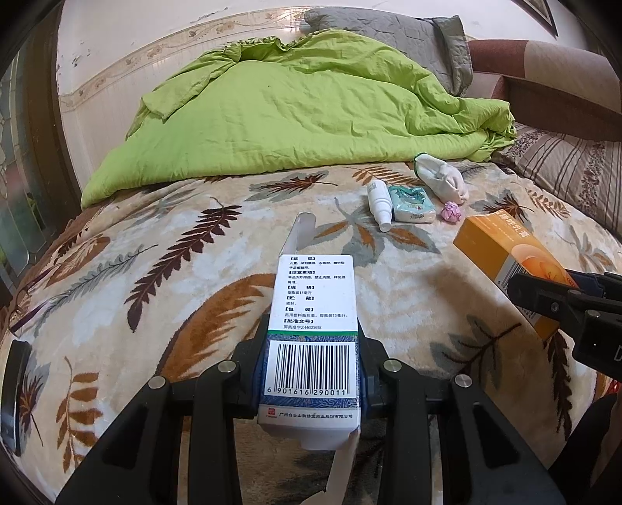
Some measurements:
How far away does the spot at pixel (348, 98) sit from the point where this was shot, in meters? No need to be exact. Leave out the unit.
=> 0.52
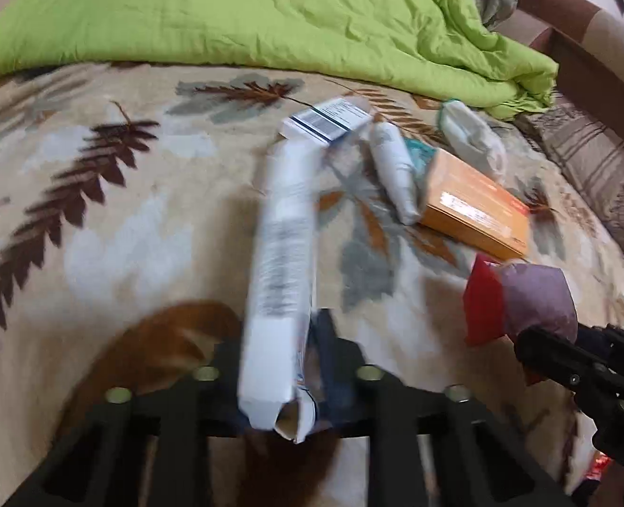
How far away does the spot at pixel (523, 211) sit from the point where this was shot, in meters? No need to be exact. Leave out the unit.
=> 0.19
